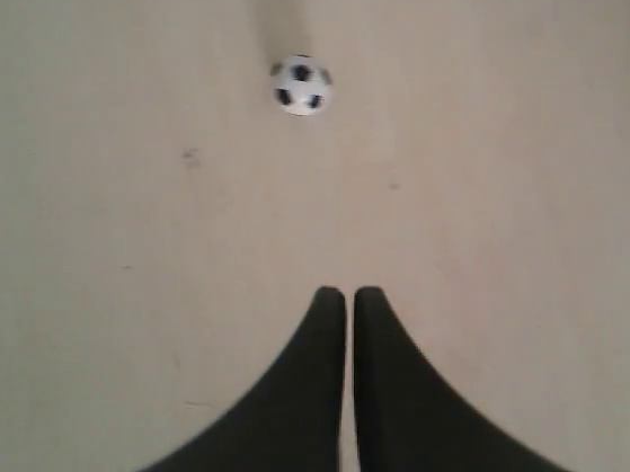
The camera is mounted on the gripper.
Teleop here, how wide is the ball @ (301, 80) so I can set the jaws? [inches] 1.3 inches.
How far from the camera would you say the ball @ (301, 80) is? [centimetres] 31.0 centimetres.
